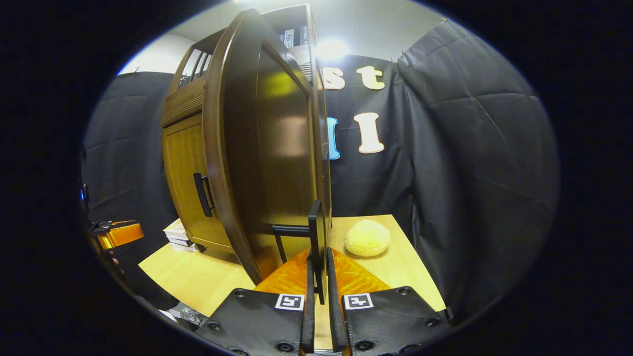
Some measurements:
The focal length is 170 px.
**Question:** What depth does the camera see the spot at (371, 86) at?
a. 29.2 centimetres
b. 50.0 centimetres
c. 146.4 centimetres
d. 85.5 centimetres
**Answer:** d

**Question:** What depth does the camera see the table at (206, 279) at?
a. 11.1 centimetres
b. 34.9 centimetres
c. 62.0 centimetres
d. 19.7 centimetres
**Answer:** b

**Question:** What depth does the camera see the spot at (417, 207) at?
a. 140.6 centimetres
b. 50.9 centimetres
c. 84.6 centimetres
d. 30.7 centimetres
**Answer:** c

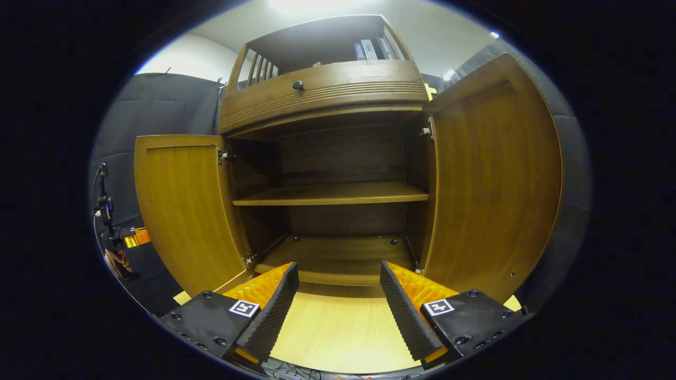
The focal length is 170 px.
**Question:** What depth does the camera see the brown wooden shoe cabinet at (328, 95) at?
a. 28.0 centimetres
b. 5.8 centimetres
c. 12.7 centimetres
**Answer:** a

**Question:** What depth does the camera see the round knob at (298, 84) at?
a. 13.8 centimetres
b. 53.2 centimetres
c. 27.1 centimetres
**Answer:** c

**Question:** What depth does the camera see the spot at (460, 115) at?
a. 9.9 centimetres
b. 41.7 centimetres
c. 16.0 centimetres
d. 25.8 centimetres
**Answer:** c

